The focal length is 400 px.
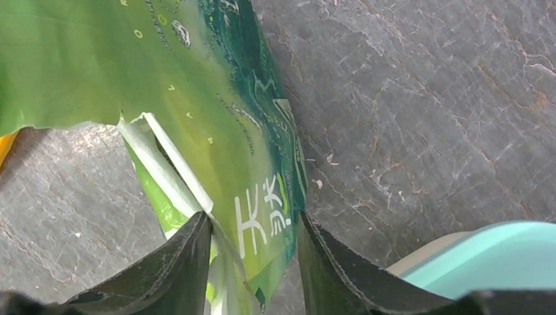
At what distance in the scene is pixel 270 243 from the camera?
19.0 cm

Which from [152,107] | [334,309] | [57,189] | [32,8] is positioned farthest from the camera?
[57,189]

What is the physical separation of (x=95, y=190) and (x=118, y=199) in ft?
0.08

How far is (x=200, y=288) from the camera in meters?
0.12

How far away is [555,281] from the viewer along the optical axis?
22.6 cm

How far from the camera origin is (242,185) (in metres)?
0.17

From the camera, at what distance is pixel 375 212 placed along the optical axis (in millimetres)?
369

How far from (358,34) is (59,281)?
0.37m

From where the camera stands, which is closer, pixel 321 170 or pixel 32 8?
pixel 32 8

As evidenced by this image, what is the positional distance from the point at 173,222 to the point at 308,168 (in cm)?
22.2

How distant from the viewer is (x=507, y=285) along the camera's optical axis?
23.7cm

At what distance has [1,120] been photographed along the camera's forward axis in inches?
3.63

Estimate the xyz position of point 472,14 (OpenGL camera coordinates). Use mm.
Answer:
(175, 129, -368)

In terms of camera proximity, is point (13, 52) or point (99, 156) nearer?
point (13, 52)

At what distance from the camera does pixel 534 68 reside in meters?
0.37

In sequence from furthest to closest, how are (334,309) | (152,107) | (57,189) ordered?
(57,189) > (152,107) > (334,309)

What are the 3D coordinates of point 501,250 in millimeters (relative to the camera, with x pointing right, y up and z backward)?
(150, -63, -268)

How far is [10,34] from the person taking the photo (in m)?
0.09

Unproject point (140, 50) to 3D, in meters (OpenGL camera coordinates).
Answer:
(-0.050, 0.039, -0.143)

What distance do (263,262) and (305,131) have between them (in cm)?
20.1

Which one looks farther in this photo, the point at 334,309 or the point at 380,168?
the point at 380,168

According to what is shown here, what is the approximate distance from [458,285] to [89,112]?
0.25 meters

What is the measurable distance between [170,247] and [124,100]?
0.05 meters
